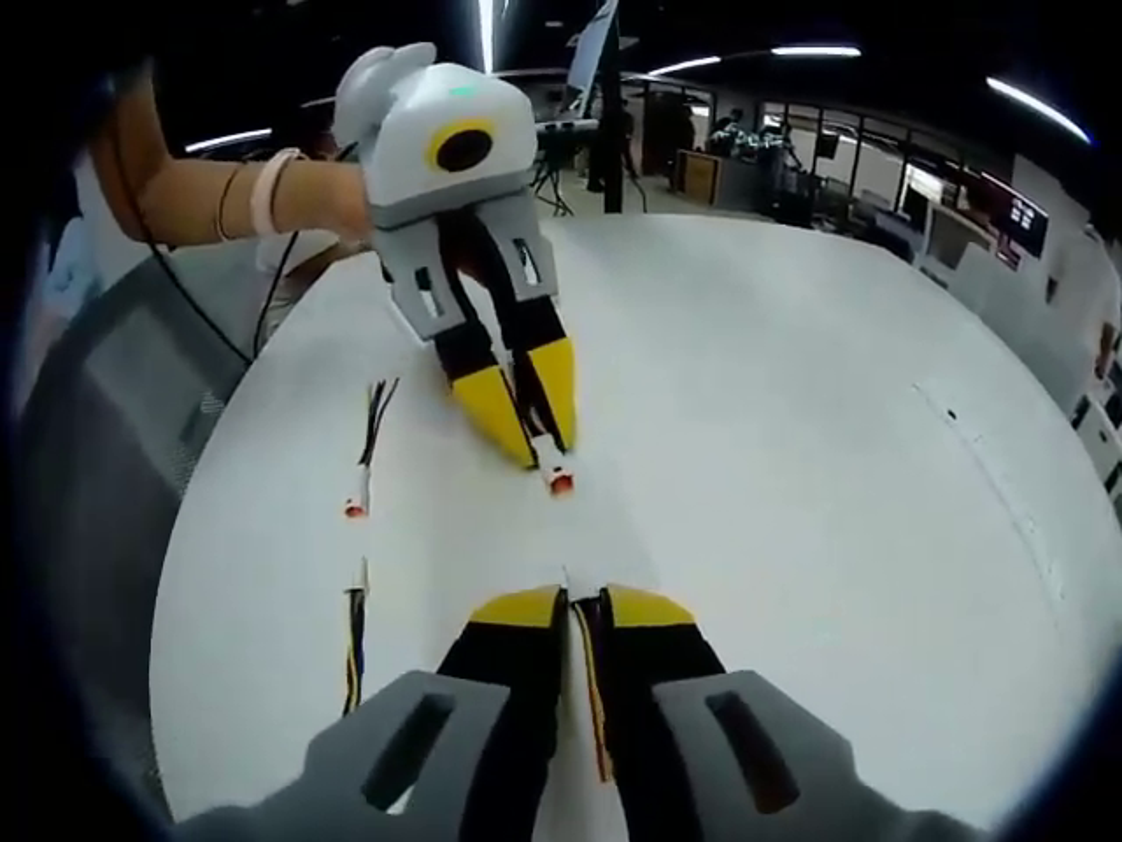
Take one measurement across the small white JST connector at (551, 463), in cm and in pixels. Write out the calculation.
True span ≈ 2.8 cm
Endpoints: (538, 438), (566, 492)
Span in the image = √((566 − 538)² + (492 − 438)²) = 61 px
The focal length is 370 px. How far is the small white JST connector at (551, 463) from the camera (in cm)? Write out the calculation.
Depth = focal length × true span / span in the image = 370 × 2.8 / 61 = 17.0 cm
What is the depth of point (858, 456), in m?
0.163
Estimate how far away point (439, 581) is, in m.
0.126
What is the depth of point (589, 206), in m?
2.799
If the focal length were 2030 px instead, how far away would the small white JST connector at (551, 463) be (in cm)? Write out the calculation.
Depth = focal length × true span / span in the image = 2030 × 2.8 / 61 = 93.2 cm
